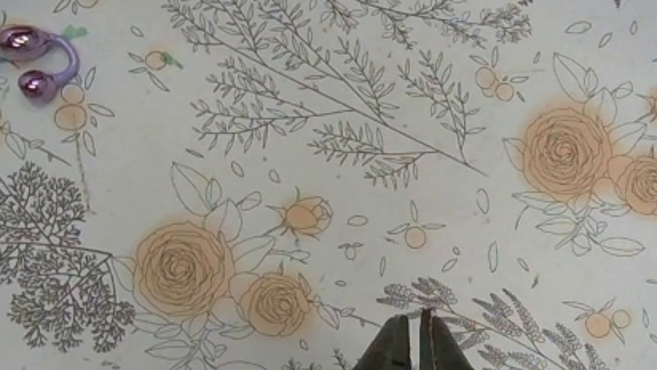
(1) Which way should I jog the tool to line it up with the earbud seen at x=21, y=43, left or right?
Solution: left
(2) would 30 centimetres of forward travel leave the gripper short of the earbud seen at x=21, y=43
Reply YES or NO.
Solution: NO
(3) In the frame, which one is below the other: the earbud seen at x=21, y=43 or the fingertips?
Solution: the fingertips
